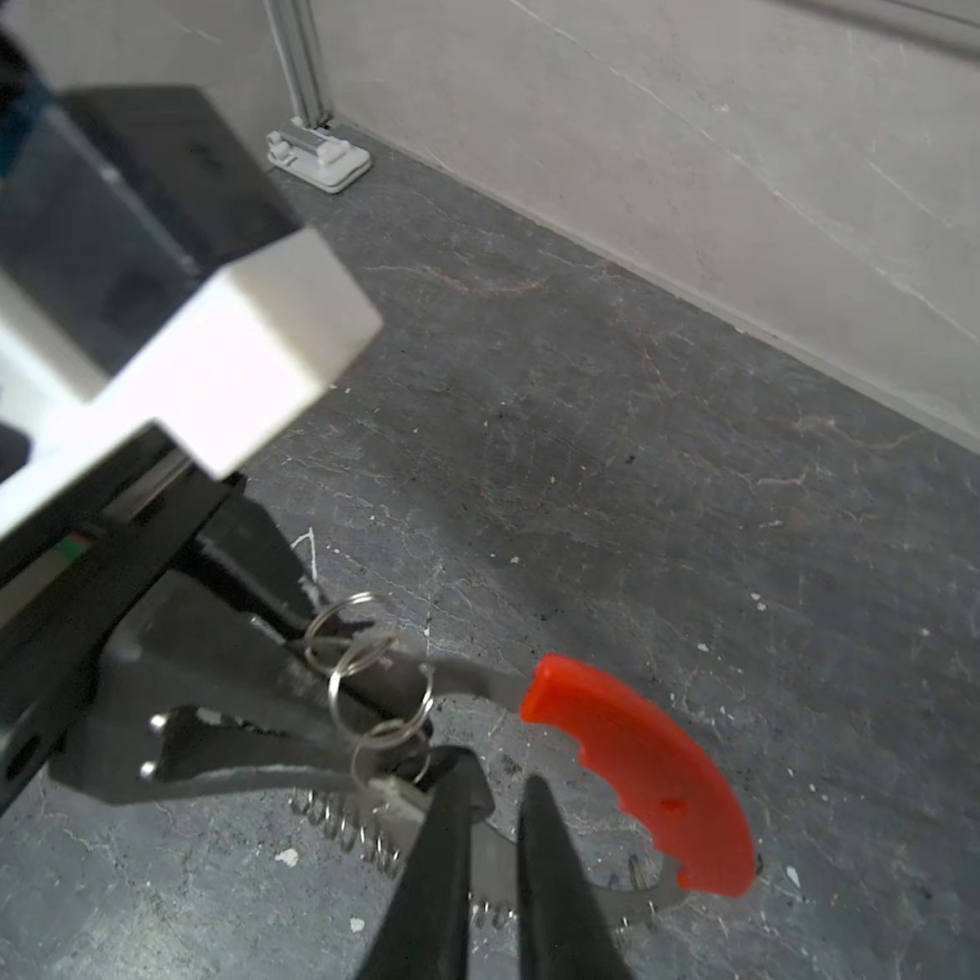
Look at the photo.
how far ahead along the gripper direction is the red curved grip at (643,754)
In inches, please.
1.3 in
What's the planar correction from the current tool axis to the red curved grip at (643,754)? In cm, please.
right: 3.4 cm, down: 2.9 cm
